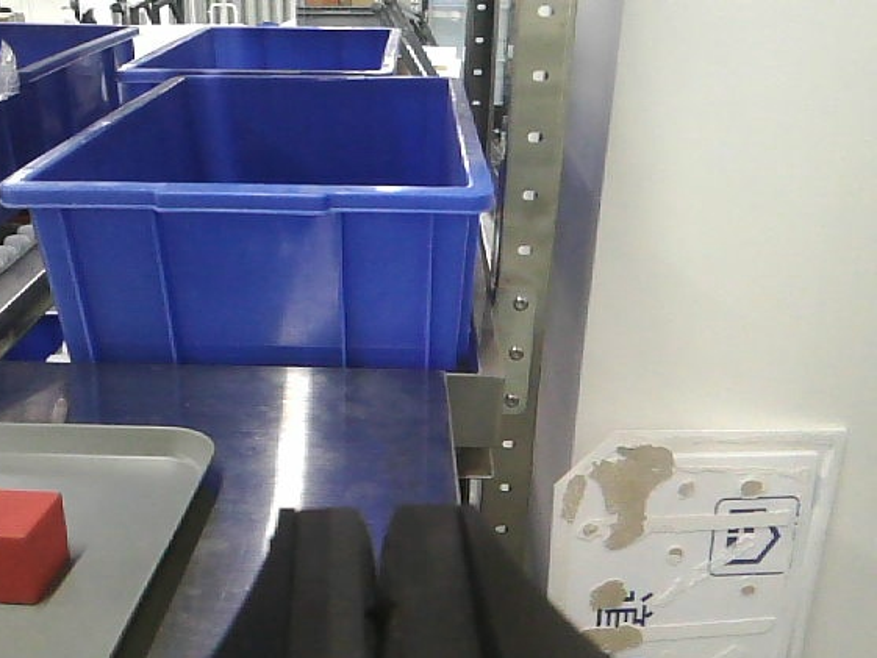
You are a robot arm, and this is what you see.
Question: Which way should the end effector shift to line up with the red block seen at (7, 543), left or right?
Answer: Left, judging by the image.

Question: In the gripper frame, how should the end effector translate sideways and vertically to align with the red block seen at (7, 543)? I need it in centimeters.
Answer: To line the gripper up with the red block seen at (7, 543) in its own frame, it should move 15 centimeters to the left and 12 centimeters down.

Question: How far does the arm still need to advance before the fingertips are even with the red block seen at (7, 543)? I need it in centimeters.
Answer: The red block seen at (7, 543) is 17 centimeters ahead.

